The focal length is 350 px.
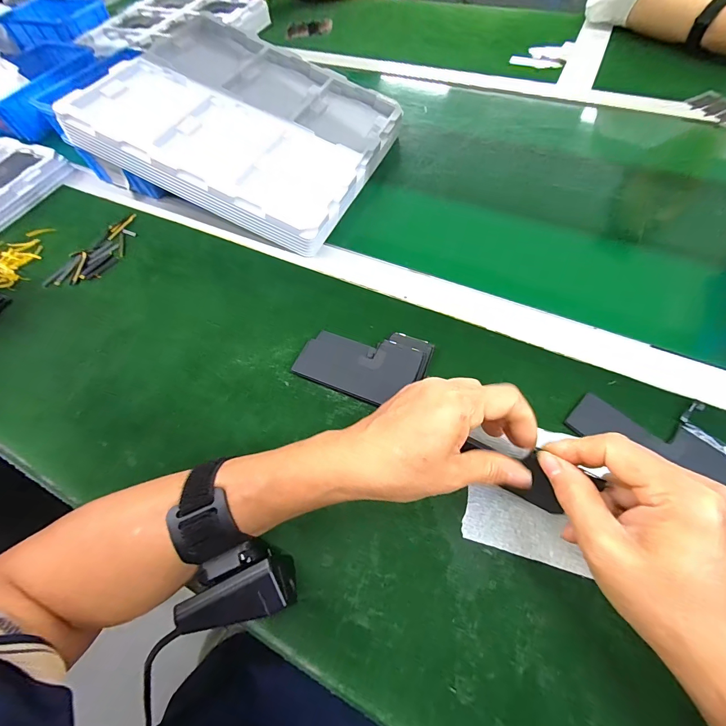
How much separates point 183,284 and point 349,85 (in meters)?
0.359

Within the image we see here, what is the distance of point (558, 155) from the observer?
0.472 m

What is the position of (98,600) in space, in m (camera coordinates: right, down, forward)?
(-0.148, 0.133, 0.197)

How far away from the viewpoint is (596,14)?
64.3 centimetres

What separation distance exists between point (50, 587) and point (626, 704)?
0.337 meters

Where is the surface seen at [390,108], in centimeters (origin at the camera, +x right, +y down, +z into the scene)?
(3.8, -35.0, 48.6)

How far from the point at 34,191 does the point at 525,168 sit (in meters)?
0.670

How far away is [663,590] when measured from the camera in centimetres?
15.8

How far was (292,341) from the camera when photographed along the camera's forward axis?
35.4 centimetres

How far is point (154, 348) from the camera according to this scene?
1.176 feet

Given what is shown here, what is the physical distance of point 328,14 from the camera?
769mm

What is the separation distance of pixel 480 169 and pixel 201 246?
374 millimetres

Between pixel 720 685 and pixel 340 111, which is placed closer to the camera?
pixel 720 685

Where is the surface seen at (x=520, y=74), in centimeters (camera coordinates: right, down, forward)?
(25.7, -47.0, 57.4)

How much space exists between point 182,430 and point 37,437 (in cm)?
13.0

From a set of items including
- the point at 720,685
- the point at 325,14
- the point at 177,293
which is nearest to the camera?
the point at 720,685

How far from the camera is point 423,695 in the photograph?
0.215 metres

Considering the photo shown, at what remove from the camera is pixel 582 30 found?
0.642 m

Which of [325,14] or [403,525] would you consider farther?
[325,14]

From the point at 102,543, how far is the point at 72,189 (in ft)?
1.823

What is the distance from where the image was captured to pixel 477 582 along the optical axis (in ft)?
0.792

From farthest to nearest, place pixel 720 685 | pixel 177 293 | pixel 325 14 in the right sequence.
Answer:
pixel 325 14 > pixel 177 293 > pixel 720 685
